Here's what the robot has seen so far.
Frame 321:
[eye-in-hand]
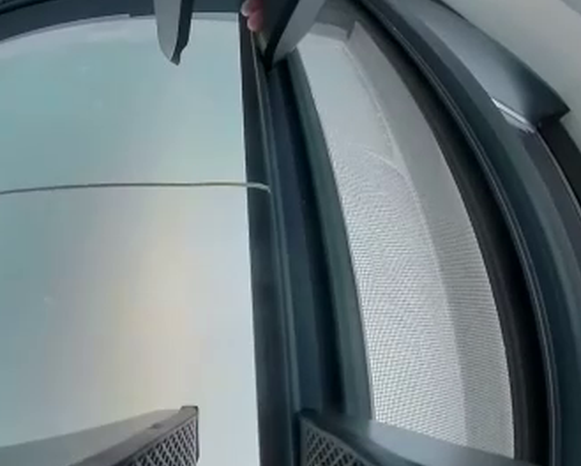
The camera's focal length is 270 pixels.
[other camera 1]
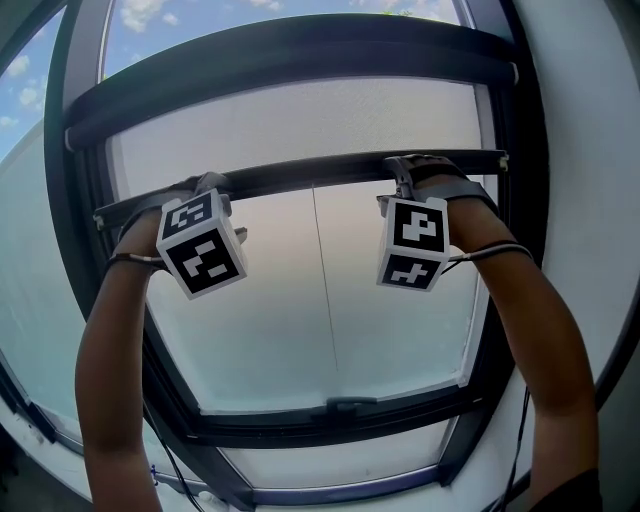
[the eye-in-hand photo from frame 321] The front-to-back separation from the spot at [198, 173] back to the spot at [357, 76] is 15.1 cm.
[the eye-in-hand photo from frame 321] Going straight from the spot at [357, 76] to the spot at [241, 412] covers 42.0 cm.
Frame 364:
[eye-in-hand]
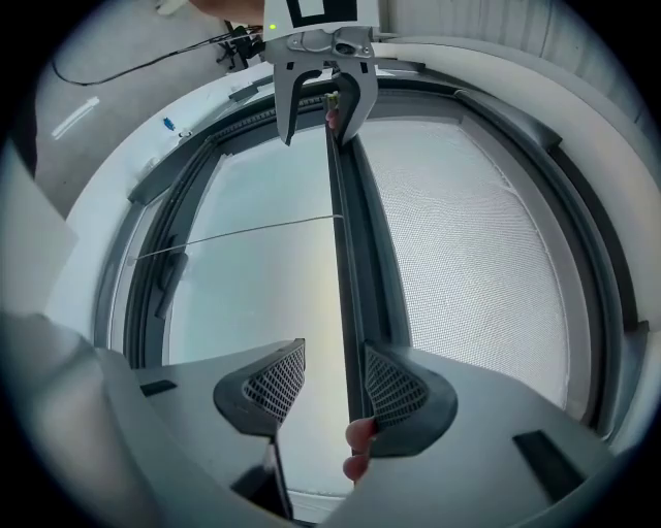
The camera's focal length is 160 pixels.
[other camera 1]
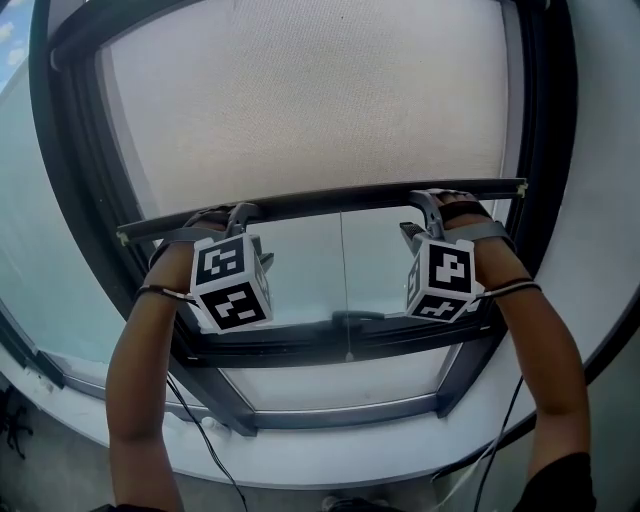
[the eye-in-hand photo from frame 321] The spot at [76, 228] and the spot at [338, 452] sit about 21.3 cm from each other.
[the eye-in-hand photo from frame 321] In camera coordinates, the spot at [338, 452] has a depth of 6.7 cm.
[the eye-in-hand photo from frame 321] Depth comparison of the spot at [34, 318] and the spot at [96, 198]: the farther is the spot at [96, 198].
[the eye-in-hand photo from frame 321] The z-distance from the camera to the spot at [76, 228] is 16.2 cm.
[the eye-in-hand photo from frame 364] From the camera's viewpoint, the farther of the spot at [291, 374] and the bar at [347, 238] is the bar at [347, 238].
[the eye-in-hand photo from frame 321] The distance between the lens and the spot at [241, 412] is 13.8 cm.
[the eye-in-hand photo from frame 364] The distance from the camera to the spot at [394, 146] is 28.0 cm.
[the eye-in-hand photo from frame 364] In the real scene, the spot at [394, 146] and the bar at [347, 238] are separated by 30.5 cm, point to point.
